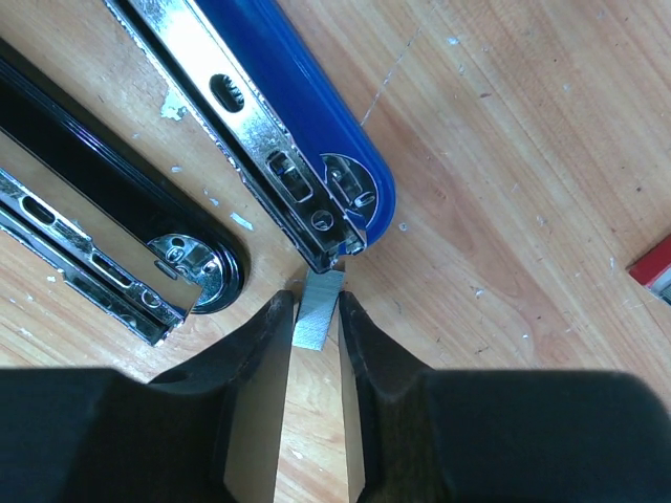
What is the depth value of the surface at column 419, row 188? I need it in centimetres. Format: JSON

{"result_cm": 13.0}

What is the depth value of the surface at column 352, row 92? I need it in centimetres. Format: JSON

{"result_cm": 11.7}

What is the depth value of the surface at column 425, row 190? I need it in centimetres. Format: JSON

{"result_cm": 13.1}

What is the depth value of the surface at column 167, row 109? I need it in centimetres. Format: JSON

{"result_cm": 12.1}

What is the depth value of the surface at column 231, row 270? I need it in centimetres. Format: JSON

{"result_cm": 13.8}

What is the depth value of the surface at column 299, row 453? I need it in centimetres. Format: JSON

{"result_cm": 19.7}

